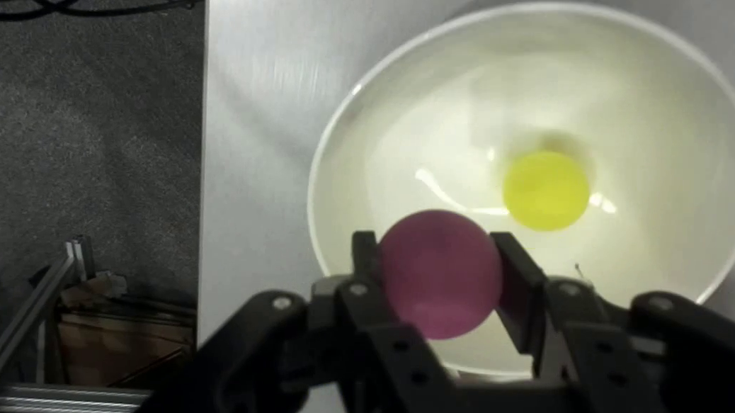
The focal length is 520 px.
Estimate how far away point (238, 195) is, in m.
0.32
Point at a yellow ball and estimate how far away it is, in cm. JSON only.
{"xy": [546, 191], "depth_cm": 24.8}
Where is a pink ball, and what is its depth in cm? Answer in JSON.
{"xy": [440, 289], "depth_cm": 14.9}
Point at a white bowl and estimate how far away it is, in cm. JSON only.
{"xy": [665, 154], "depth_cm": 22.8}
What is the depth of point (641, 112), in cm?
22.8
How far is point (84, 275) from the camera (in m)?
1.38
